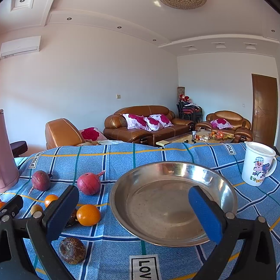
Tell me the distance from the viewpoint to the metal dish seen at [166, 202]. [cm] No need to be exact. about 23 cm
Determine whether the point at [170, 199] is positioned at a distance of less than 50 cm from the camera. yep
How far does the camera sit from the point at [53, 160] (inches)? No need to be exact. about 13 in
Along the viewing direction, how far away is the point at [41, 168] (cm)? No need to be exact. about 29 cm
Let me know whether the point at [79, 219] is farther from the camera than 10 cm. yep
